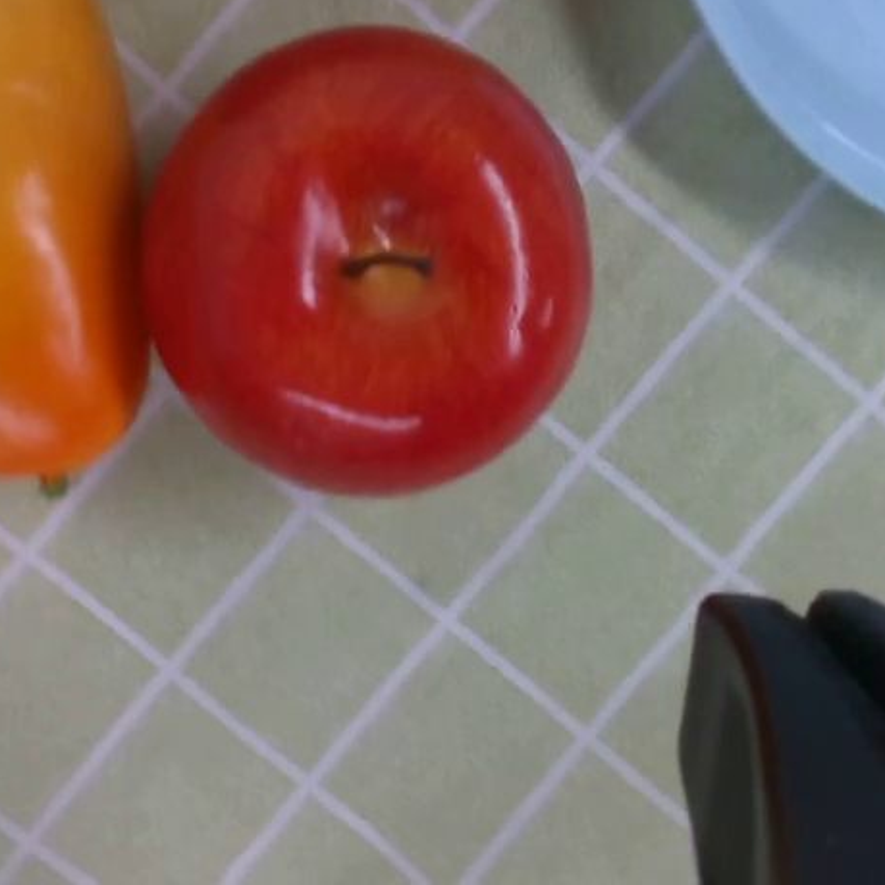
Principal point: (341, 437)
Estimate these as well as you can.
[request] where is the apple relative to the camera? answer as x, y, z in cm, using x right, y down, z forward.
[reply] [0.4, -2.6, 18.3]
